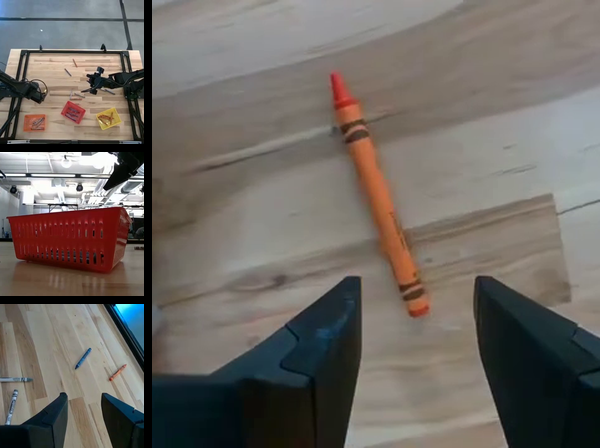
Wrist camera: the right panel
### What translation of the gripper, in its own frame, lands the fingertips on the orange crayon at pixel (379, 214) (mm)?
left 13; up 10; forward 41

